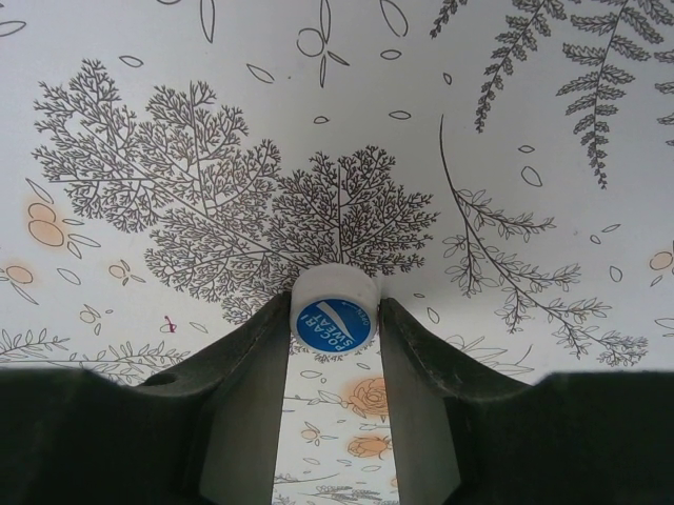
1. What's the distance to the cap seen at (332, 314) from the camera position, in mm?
135 millimetres
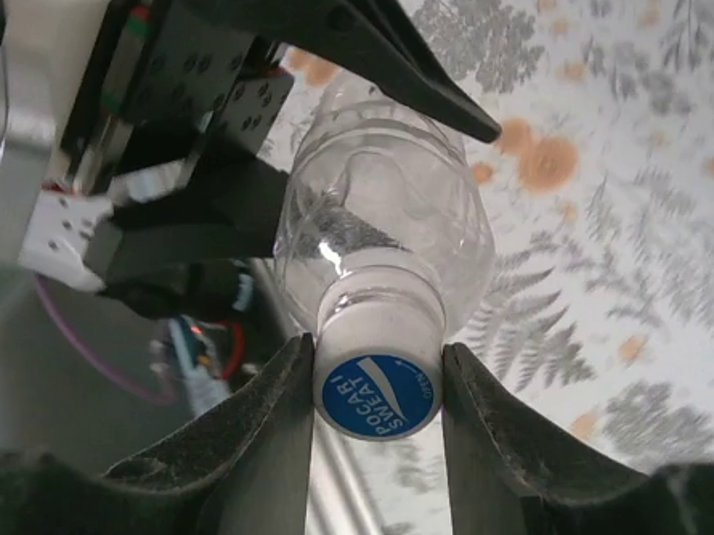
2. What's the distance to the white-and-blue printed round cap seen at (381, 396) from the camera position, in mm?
136 millimetres
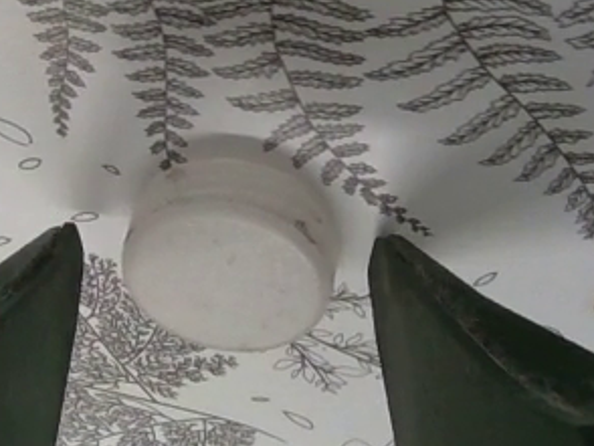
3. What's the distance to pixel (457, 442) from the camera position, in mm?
96 millimetres
